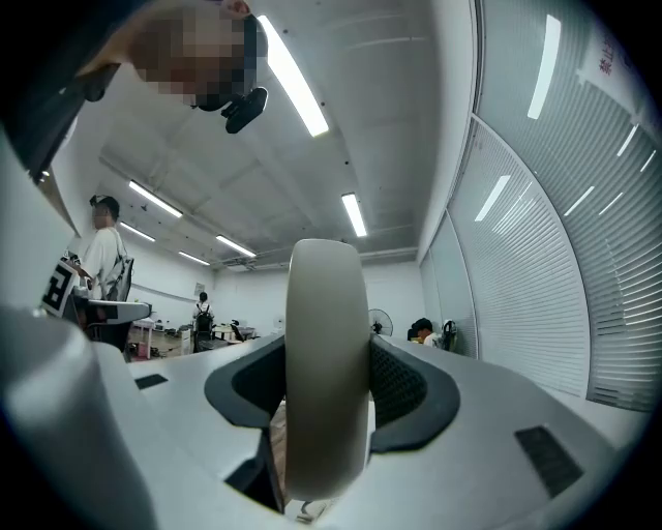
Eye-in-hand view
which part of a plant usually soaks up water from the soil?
the roots
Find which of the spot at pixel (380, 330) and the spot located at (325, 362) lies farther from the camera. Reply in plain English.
The spot at pixel (380, 330), by depth.
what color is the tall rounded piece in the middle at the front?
off-white or cream
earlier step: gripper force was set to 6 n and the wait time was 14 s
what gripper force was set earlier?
the gripper force was set to 6 n.
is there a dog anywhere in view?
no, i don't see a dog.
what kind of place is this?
it's an indoor room like an office or workshop, with white walls and strip lights on the ceiling.
